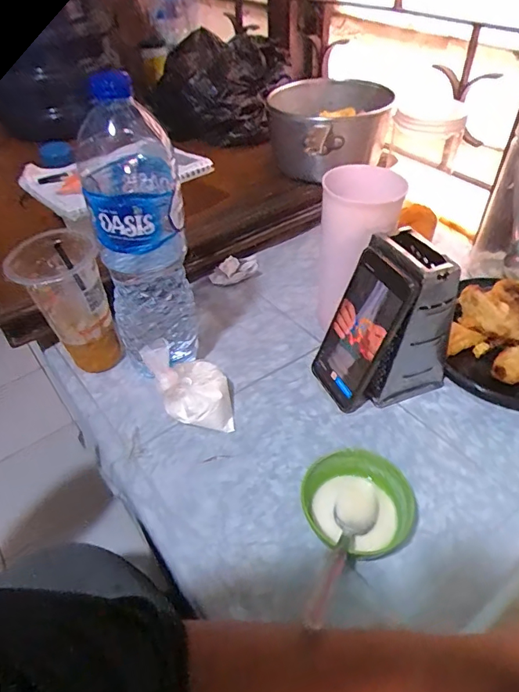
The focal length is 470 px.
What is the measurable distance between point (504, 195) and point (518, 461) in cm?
36.1

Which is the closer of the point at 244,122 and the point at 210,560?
the point at 210,560

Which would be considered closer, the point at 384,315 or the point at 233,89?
the point at 384,315

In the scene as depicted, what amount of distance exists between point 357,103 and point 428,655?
2.503 ft

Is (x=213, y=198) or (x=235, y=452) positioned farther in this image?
(x=213, y=198)

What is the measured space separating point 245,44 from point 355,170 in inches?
18.37

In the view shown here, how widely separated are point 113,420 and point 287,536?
0.755 ft

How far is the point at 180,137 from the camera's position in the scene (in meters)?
0.872

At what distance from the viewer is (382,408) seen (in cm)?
51.8

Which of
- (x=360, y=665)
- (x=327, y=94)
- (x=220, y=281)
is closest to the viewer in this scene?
(x=360, y=665)

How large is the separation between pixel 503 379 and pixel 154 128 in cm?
44.7

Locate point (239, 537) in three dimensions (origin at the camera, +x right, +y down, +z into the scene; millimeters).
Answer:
(-18, 172, 418)

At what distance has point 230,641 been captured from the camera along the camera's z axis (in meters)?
0.318

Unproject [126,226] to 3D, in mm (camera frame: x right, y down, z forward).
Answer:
(-118, -105, 412)

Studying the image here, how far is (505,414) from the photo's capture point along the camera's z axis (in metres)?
0.510

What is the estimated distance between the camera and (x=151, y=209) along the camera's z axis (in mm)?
410

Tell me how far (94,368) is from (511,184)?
579 millimetres

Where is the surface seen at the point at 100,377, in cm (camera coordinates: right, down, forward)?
(-19.2, 3.8, 56.6)

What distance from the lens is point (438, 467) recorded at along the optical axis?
466 mm

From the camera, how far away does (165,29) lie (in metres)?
1.063

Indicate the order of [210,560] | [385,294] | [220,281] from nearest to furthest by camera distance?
1. [210,560]
2. [385,294]
3. [220,281]

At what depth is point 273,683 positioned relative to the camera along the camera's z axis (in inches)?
11.16

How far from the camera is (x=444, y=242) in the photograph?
30.49 inches
